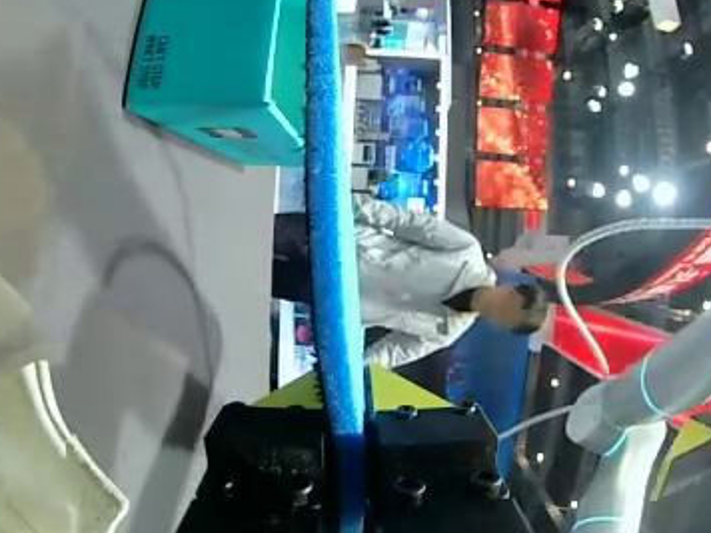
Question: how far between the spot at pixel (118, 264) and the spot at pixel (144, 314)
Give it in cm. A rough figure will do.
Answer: 8 centimetres

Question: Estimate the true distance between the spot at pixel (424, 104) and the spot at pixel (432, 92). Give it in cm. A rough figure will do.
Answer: 23 centimetres

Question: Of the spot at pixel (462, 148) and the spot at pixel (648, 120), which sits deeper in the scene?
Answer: The spot at pixel (462, 148)

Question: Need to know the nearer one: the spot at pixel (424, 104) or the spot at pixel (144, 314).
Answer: The spot at pixel (144, 314)

